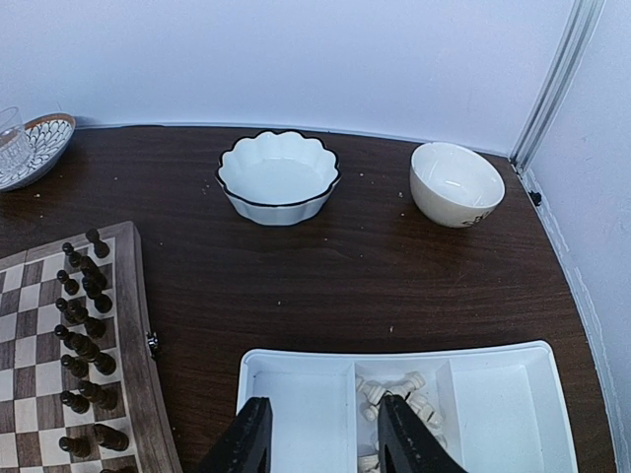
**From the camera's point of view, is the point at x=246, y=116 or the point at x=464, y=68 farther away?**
The point at x=246, y=116.

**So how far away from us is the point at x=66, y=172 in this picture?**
0.406 m.

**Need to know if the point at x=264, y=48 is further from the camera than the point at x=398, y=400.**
Yes.

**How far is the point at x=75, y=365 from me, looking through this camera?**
0.204 m.

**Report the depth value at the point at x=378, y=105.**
0.499 m.

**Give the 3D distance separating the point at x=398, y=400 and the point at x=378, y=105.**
0.488 m.

